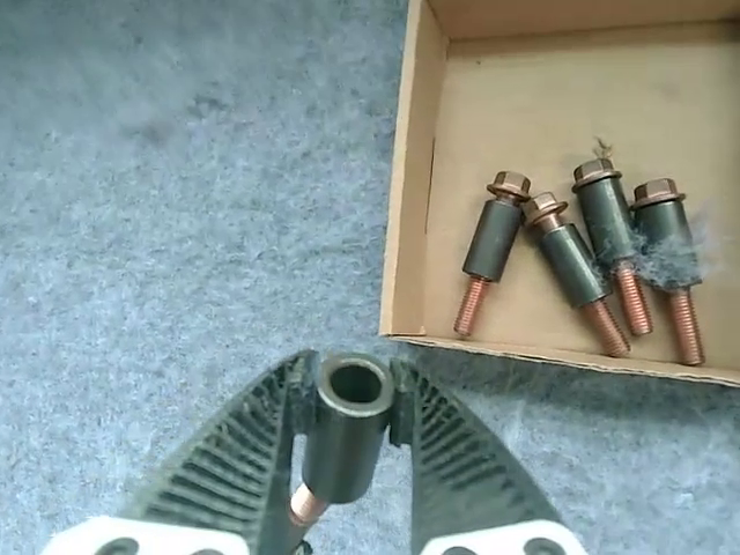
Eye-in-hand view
Depth to the box at 407,174, please. Report lengths in m.
Answer:
0.222 metres
Between the spot at 216,110 and the spot at 334,437, which is at greater depth?
Answer:
the spot at 216,110
Which is at a greater distance from the camera, the spot at 219,75 or the spot at 430,125?
Answer:
the spot at 219,75
